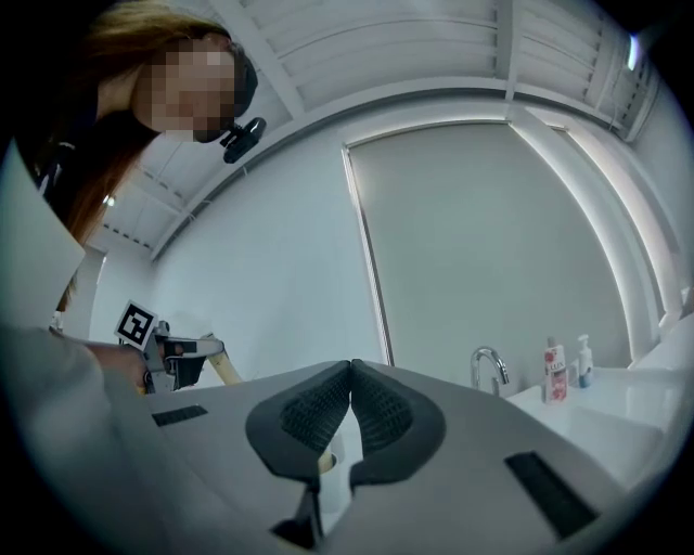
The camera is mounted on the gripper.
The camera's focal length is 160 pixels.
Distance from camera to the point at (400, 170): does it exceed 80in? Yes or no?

no

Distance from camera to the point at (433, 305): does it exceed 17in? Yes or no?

yes

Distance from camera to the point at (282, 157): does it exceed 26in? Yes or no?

yes

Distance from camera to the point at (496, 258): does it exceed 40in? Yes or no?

no

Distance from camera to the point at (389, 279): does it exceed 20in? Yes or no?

yes

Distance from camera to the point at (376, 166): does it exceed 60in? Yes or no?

no

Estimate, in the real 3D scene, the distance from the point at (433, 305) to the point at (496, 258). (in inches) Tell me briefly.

roughly 15.7in

